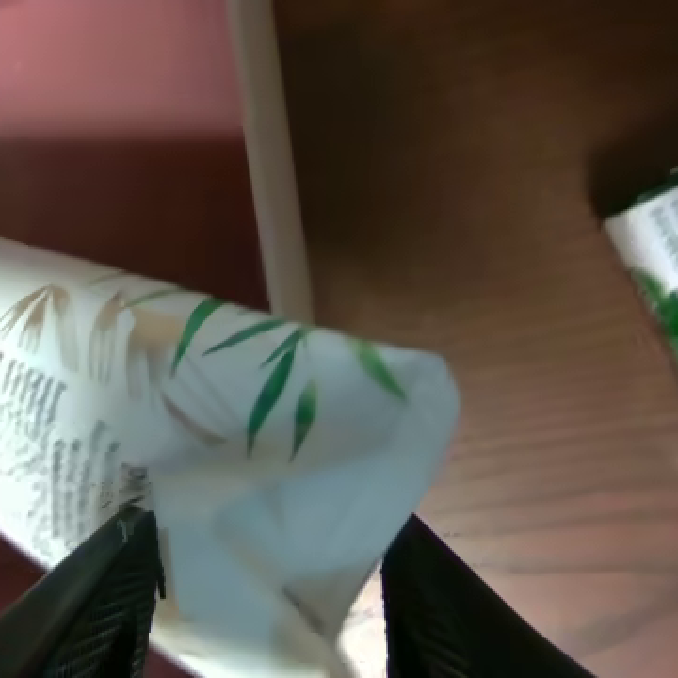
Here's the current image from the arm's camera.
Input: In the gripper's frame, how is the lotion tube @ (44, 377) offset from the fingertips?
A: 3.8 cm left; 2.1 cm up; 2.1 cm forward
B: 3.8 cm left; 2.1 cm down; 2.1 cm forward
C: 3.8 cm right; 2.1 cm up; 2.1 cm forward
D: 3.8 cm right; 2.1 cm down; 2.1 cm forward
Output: A
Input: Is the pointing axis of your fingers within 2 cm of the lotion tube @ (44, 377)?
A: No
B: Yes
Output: A
